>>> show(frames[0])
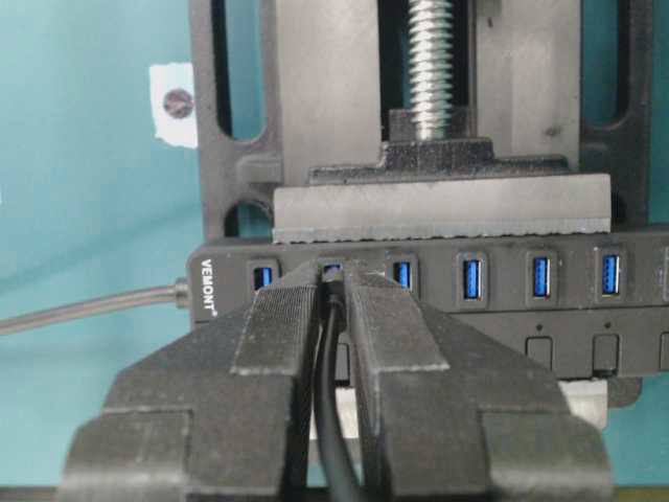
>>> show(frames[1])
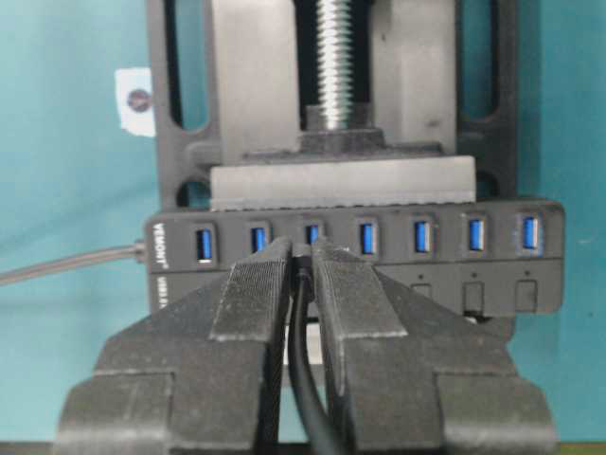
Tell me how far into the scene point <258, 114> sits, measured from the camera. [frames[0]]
25.2 centimetres
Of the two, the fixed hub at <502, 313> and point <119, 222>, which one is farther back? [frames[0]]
Point <119, 222>
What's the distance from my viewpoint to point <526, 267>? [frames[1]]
23.7 centimetres
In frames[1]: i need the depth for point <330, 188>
23.4 centimetres
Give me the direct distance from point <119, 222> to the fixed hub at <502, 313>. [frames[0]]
14.6 centimetres
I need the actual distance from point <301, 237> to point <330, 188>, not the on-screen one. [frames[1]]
2.2 centimetres
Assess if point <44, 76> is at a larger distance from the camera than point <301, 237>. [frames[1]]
Yes
